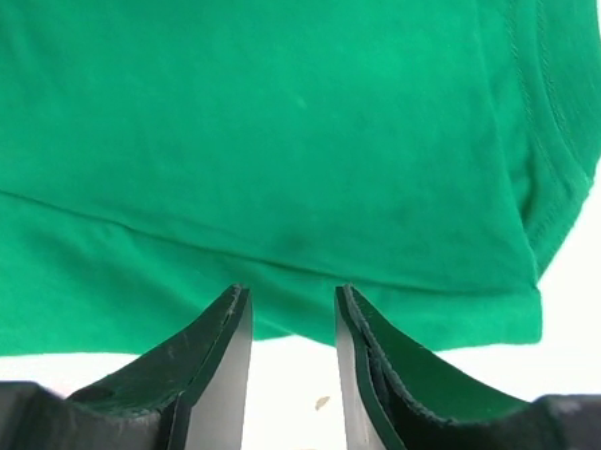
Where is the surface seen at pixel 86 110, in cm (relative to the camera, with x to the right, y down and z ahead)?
(-6.1, -3.3, 14.9)

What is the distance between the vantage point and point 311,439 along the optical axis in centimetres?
22.6

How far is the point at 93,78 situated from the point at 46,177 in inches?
1.34

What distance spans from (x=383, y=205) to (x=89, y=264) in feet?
0.317

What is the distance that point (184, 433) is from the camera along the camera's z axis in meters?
0.062

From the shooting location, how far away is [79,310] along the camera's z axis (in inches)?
6.82

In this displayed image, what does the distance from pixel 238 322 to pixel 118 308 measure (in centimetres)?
7.6

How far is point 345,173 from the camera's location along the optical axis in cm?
16.8

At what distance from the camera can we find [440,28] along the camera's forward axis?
153 millimetres

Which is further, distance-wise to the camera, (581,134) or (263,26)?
(581,134)

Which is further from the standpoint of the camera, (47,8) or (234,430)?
(47,8)

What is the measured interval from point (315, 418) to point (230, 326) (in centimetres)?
12.9

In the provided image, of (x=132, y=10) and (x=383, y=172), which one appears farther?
(x=383, y=172)

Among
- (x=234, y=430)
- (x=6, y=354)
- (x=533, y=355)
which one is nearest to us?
(x=234, y=430)

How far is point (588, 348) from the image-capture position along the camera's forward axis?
0.221 meters

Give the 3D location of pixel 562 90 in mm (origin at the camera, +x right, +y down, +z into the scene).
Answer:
(83, -42, 166)

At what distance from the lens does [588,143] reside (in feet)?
0.573

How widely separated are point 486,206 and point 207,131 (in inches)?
3.68

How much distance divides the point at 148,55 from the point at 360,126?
0.065 meters

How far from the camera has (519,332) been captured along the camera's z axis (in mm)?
192

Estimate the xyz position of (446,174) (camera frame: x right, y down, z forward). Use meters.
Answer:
(0.047, -0.016, 0.171)

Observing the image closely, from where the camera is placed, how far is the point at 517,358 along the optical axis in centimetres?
21.8

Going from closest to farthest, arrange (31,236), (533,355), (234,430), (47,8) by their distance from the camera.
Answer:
(234,430), (47,8), (31,236), (533,355)
